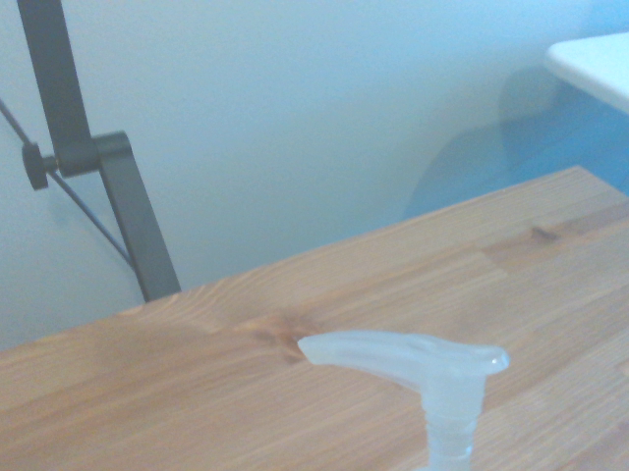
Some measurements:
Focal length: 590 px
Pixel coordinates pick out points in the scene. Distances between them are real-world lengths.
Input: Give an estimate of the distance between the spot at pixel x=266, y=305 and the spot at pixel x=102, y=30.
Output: Around 343 mm.
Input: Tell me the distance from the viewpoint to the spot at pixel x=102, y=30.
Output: Close to 569 mm.
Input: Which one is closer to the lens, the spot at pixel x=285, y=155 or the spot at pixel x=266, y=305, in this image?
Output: I'd say the spot at pixel x=266, y=305.
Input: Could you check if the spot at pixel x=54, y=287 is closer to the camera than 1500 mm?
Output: yes
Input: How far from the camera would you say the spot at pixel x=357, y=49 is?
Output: 734 mm from the camera.
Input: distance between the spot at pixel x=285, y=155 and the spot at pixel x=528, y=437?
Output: Just about 516 mm.
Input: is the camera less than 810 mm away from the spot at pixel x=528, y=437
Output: yes
